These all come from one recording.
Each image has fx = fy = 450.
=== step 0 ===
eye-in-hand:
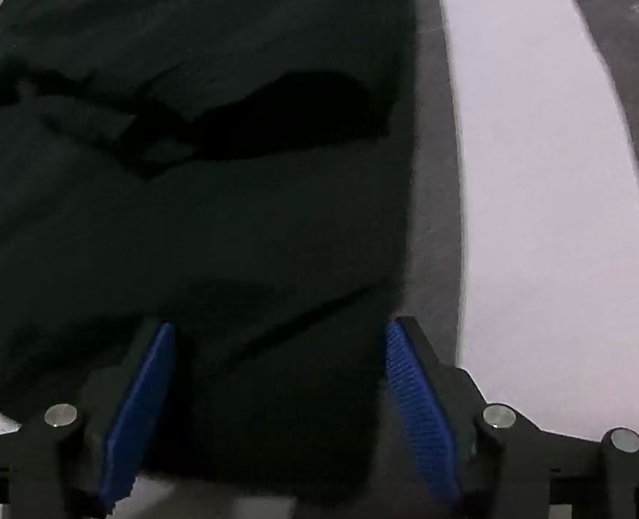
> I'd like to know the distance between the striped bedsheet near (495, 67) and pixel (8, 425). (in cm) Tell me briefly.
Best guess: 21.3 cm.
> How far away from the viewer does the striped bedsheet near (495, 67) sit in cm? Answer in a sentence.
It's 13.9 cm away.
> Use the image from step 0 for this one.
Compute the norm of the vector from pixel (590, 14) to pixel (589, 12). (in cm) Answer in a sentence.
I get 0.1 cm.
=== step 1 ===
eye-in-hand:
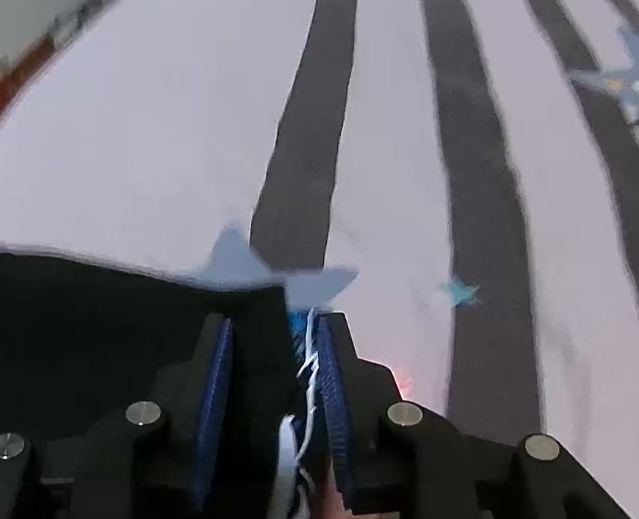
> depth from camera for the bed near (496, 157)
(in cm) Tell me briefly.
Somewhere near 22.3 cm.
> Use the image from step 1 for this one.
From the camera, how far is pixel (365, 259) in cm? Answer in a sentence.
Pixel (365, 259) sits about 19.8 cm away.
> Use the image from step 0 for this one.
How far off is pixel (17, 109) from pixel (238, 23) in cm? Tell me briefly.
13.0 cm
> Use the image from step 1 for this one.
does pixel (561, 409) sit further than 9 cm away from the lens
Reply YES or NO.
YES
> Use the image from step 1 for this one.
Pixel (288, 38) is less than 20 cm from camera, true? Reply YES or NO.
NO
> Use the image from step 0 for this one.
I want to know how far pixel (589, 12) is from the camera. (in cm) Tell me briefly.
14.0 cm.
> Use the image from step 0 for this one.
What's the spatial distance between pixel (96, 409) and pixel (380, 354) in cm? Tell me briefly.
Best guess: 6.6 cm.
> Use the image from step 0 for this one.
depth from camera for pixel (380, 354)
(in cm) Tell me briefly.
11.1 cm, roughly.
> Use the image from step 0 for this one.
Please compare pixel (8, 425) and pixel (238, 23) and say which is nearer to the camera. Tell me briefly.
Pixel (8, 425), by the look of it.
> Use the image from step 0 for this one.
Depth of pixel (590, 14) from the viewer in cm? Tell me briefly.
Somewhere near 13.9 cm.
